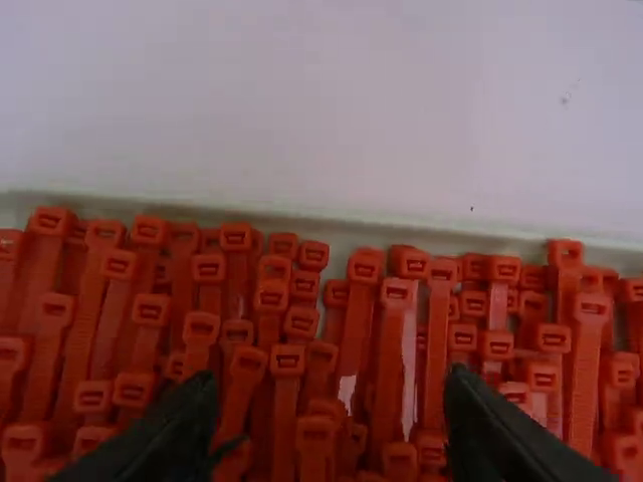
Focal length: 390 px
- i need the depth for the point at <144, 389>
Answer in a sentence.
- The photo places the point at <144, 389> at a depth of 10.0 centimeters.
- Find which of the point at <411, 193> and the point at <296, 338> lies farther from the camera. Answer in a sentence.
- In this photo, of the point at <411, 193> and the point at <296, 338>, the more distant one is the point at <411, 193>.
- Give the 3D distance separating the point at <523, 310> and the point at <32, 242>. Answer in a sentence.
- Measured point to point, the point at <523, 310> and the point at <32, 242> are 14.7 centimeters apart.
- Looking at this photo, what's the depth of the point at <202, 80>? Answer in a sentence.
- The distance from the camera to the point at <202, 80> is 13.7 centimeters.
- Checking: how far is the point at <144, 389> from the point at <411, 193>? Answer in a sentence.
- The distance of the point at <144, 389> from the point at <411, 193> is about 10.2 centimeters.
